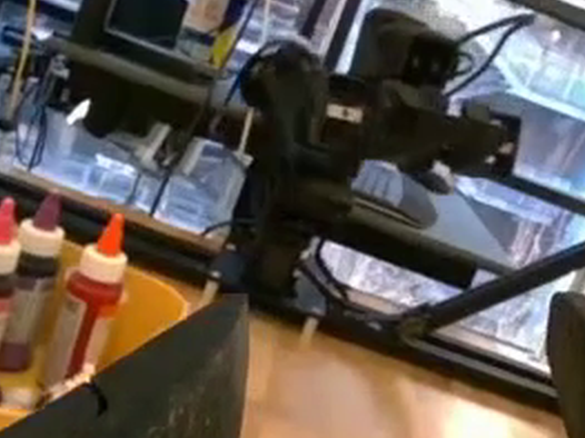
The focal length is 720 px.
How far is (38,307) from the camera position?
1.528ft

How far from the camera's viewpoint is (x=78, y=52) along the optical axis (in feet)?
3.532

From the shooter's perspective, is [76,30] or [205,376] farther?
[76,30]

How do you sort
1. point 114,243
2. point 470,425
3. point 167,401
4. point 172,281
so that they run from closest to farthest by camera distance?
point 167,401 < point 114,243 < point 470,425 < point 172,281

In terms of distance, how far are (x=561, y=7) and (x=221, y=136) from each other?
2835 millimetres

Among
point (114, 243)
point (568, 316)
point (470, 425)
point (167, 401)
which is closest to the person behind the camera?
point (167, 401)

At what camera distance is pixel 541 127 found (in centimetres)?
368.7

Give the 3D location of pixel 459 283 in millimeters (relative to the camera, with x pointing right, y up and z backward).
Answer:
(254, -98, -1094)

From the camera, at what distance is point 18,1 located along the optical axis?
119.58 inches

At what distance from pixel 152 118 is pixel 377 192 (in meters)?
0.365

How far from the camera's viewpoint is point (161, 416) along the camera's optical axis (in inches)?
2.66

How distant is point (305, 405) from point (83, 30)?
0.774m

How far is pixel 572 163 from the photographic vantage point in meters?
3.729

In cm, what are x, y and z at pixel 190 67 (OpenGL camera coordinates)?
(-16.5, 24.4, -116.1)

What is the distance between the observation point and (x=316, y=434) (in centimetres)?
54.3

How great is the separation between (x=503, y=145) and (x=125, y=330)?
32.7 cm

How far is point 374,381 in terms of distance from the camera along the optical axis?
2.216 ft

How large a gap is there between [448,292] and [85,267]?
2.564 ft

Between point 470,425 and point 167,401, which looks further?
point 470,425

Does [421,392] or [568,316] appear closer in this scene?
[568,316]

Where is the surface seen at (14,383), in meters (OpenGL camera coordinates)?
(-0.175, -0.104, -0.463)

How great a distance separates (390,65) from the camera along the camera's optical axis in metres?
0.588

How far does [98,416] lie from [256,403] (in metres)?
0.508
